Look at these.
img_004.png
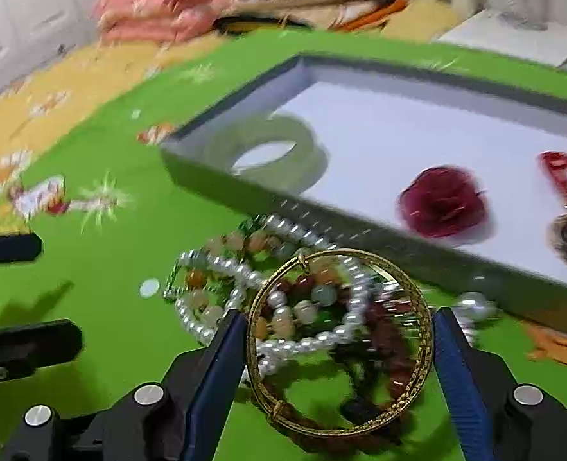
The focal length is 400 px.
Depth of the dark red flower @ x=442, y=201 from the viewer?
18.4 centimetres
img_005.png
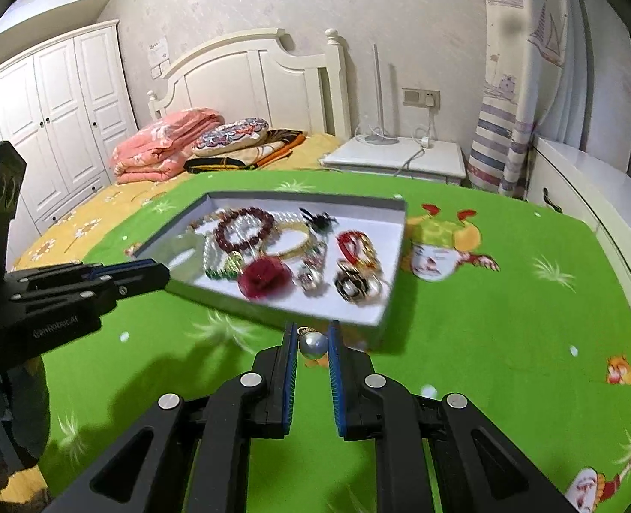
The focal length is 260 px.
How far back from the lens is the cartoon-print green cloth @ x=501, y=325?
17.2 centimetres
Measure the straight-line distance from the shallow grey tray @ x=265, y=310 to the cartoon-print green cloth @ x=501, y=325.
19.1 centimetres
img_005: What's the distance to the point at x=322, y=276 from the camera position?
24.2 centimetres
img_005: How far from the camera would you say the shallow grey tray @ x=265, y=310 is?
19.3 centimetres
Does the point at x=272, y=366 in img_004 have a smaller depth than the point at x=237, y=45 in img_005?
yes
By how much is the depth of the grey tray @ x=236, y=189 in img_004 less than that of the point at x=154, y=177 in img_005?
99.5 centimetres
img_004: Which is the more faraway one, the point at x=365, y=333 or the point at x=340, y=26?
the point at x=340, y=26
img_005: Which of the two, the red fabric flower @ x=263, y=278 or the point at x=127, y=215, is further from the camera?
the point at x=127, y=215
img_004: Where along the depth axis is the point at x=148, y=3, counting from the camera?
121.0 centimetres
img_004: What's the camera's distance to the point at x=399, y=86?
29.8 centimetres
